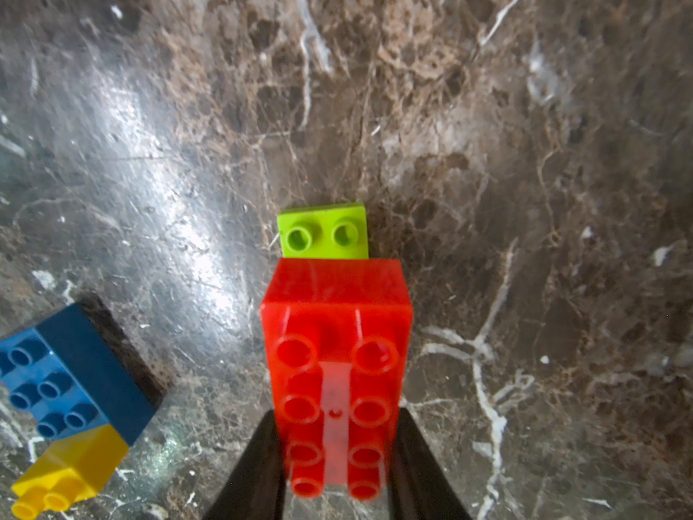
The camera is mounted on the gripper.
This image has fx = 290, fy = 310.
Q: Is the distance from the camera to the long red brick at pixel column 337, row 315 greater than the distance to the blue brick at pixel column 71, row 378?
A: no
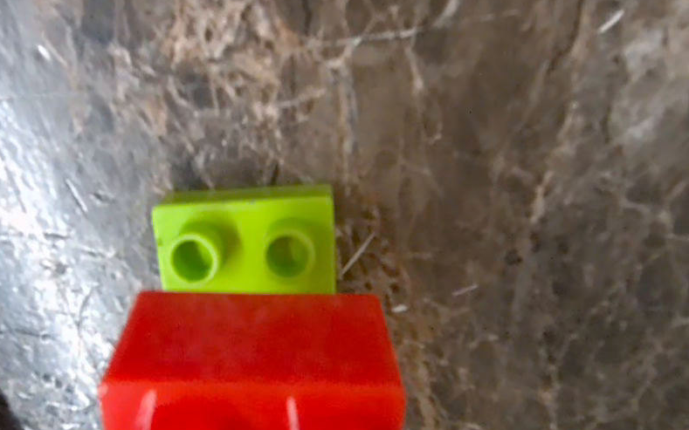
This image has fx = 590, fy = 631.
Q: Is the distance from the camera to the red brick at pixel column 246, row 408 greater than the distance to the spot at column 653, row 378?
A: no
